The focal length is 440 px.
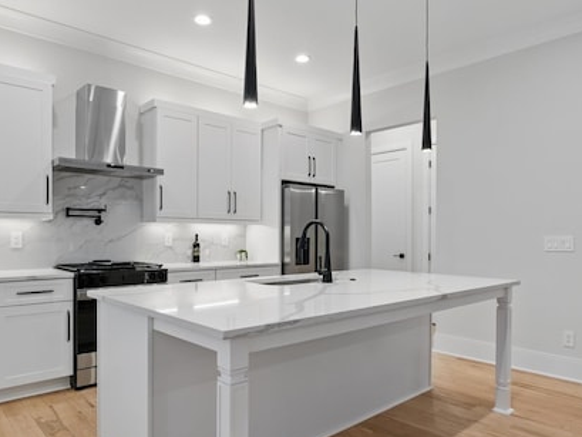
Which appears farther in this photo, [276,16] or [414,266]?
[414,266]

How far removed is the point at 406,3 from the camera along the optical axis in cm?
336

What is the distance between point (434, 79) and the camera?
14.5 ft

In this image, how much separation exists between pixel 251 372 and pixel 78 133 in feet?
8.58

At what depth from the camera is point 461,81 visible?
4.23 m

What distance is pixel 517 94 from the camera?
12.7 feet

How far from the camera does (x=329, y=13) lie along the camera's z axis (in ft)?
11.5

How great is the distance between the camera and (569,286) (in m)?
3.53

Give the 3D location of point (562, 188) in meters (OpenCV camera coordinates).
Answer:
(2.18, -0.23, 3.59)

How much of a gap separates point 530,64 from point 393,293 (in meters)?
2.79

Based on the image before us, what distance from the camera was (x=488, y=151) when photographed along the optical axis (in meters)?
4.04

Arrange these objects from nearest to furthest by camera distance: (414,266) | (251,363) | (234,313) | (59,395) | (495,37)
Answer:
1. (234,313)
2. (251,363)
3. (59,395)
4. (495,37)
5. (414,266)

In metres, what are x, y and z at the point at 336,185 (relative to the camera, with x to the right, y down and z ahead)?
(0.55, -0.39, 5.36)

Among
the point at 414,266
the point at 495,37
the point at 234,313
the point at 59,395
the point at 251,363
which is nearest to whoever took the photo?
the point at 234,313

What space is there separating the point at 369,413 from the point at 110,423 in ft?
5.08

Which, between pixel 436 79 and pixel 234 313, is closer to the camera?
pixel 234 313

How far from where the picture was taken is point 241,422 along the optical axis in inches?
56.1

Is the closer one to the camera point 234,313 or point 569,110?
point 234,313

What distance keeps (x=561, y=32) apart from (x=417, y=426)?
323 centimetres

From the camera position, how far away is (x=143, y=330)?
172cm

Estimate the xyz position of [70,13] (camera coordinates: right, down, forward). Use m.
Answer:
(-1.71, -1.58, 3.42)

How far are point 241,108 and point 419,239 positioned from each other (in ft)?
9.34

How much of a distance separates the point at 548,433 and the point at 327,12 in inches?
127
